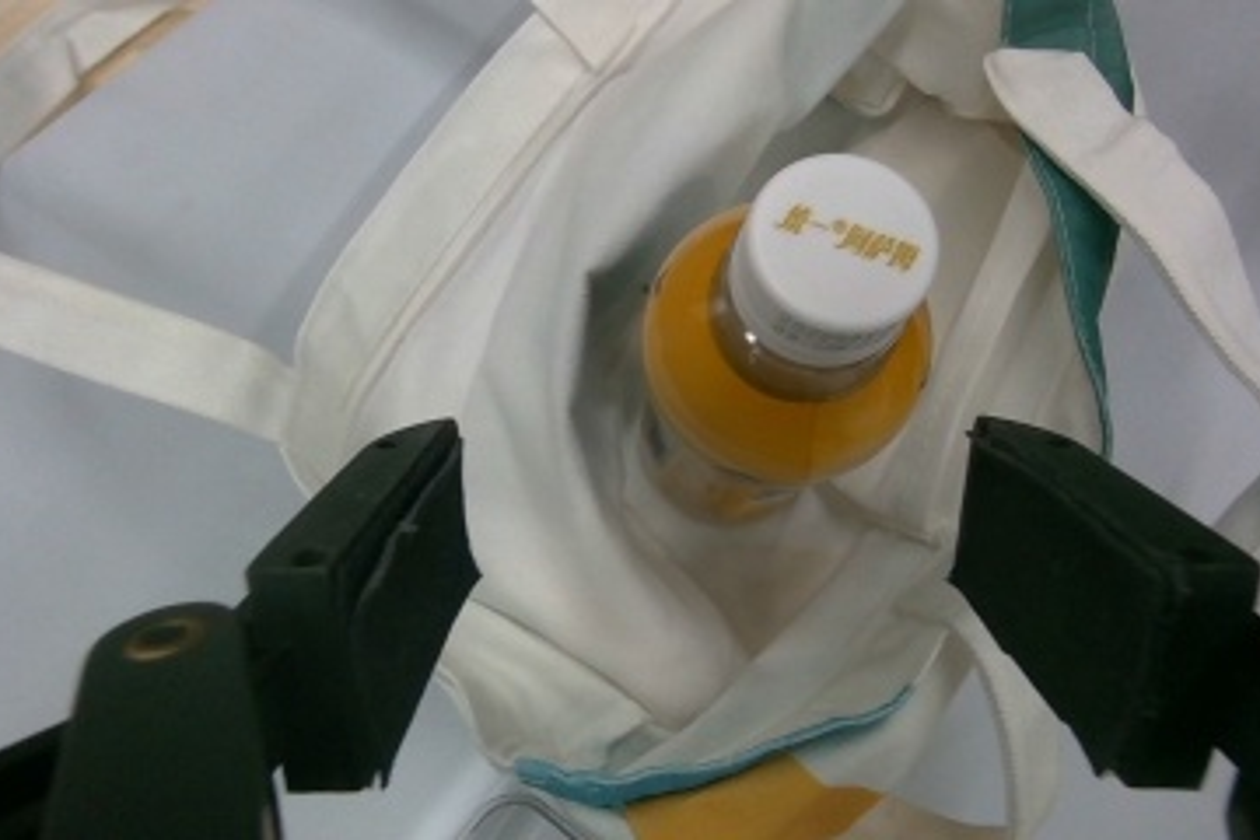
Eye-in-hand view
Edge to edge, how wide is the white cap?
2.9 centimetres

